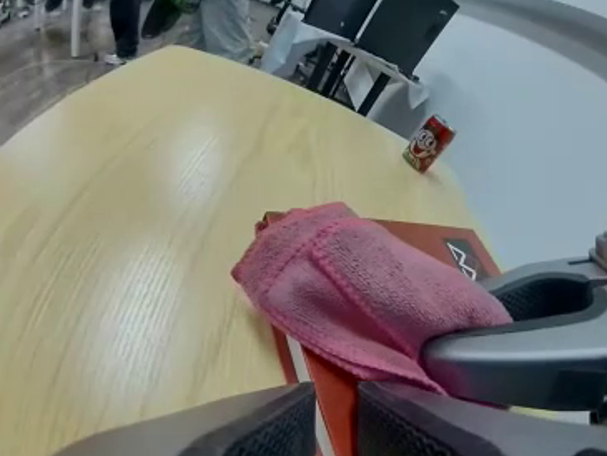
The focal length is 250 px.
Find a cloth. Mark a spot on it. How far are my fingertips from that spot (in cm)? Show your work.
Where the fingertips would meet: pixel (351, 375), depth ~ 11.0 cm
Cloth: pixel (330, 277), depth ~ 10.2 cm
Ahead = object depth - fingertip depth = 10.2 - 11.0 = -0.8 cm
Right of the fingertips ~ -1.0 cm
Down from the fingertips ~ -4.6 cm
Straight-line distance = sqrt(ahead**2 + right**2 + down**2) = sqrt((-0.8)**2 + (-1.0)**2 + (-4.6)**2) = 4.8 cm
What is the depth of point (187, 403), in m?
0.099
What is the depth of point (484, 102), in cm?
106.6
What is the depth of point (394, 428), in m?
0.084
